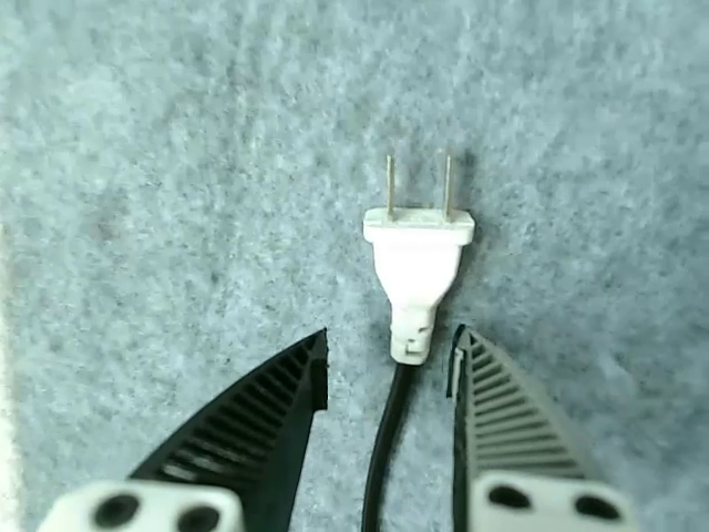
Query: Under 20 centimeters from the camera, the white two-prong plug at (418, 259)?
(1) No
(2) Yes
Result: (2) Yes
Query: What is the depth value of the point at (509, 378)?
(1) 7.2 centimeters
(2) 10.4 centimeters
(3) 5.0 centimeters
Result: (2) 10.4 centimeters
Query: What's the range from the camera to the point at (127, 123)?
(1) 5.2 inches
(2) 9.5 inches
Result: (1) 5.2 inches
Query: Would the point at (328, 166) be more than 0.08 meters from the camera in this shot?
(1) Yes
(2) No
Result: (1) Yes
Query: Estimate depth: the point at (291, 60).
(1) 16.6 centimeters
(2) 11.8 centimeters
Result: (2) 11.8 centimeters
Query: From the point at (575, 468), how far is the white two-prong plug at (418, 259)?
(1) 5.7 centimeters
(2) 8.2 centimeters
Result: (1) 5.7 centimeters
